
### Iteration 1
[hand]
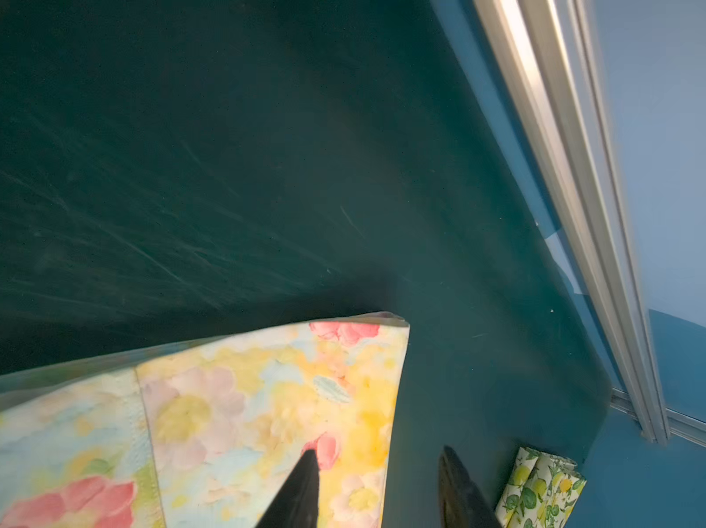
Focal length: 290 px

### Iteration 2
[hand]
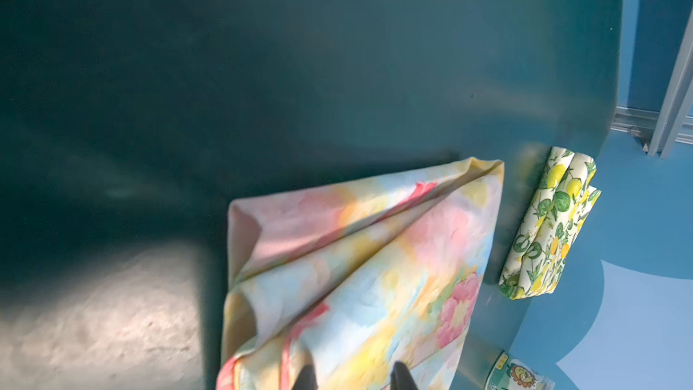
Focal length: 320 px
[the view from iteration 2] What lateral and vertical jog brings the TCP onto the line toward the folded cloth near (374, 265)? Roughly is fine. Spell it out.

eight millimetres to the right / two millimetres up

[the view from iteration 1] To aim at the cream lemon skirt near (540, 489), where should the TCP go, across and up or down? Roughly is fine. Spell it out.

two hundred eleven millimetres to the right / three hundred seven millimetres down

